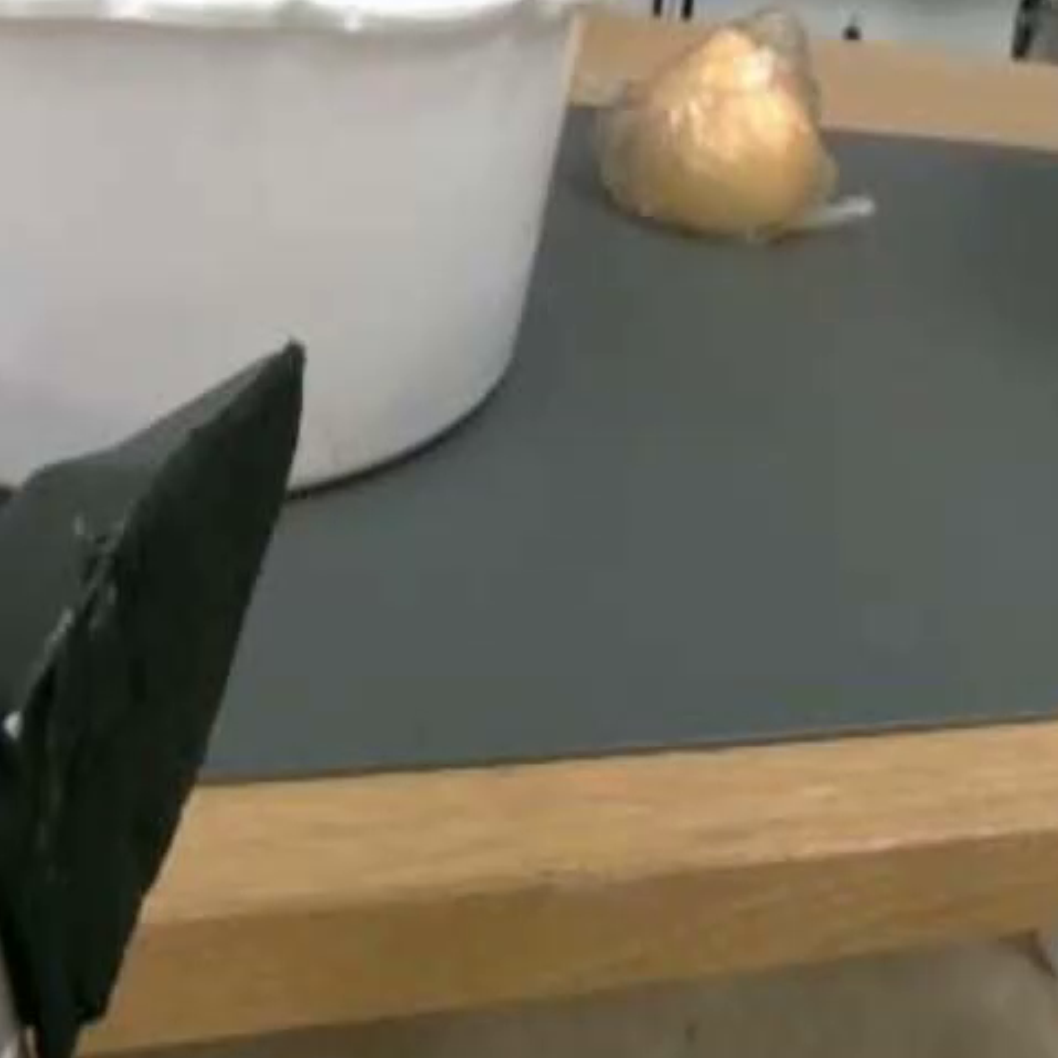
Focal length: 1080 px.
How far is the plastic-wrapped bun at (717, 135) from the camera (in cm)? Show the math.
True size ≈ 8.9 cm
Opposite edges: (601, 161), (816, 114)
Size in the image = √((816 − 601)² + (161 − 114)²) = 220 px
Depth = focal length × true size / size in the image = 1080 × 8.9 / 220 = 43.7 cm
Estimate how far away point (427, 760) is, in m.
0.227
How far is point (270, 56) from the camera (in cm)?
22.5
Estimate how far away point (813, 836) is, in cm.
22.9
